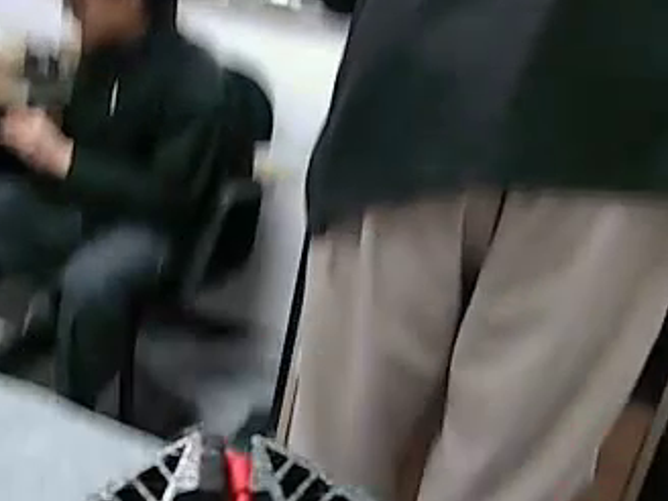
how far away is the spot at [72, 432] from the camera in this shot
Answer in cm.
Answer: 75.8 centimeters
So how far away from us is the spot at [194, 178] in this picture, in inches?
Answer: 63.6 inches
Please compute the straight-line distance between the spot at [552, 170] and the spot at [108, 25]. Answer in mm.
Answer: 1060 millimeters
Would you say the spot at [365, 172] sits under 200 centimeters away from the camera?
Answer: yes
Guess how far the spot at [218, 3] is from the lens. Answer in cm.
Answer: 188.9 centimeters
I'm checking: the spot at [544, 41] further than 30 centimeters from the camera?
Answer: yes
